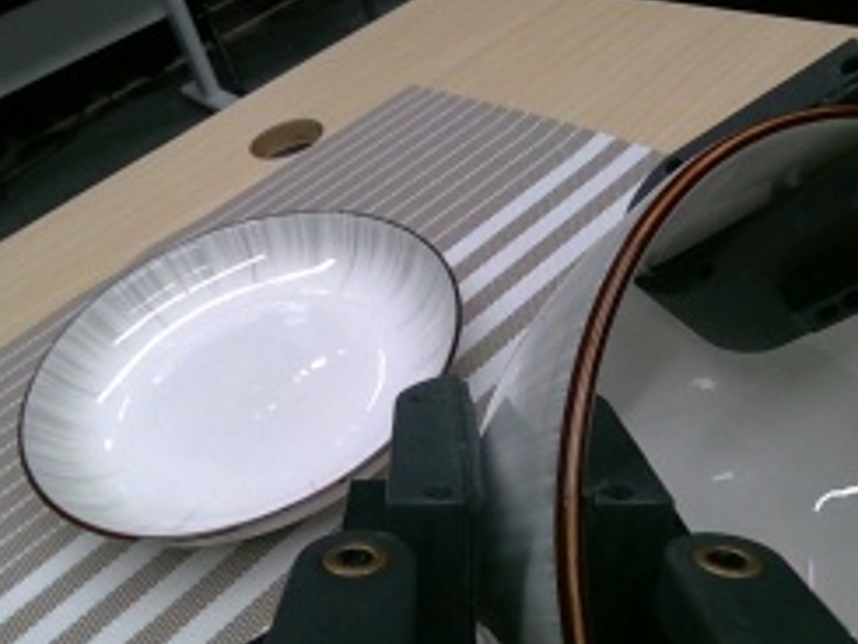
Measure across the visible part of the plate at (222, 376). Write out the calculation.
Physical size ≈ 17.5 cm
Edges: (23, 452), (455, 308)
Size in pixels = √((455 - 23)² + (452 - 308)²) = 455 px
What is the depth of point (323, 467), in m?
0.285
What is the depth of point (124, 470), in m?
0.302
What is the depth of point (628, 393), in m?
0.139
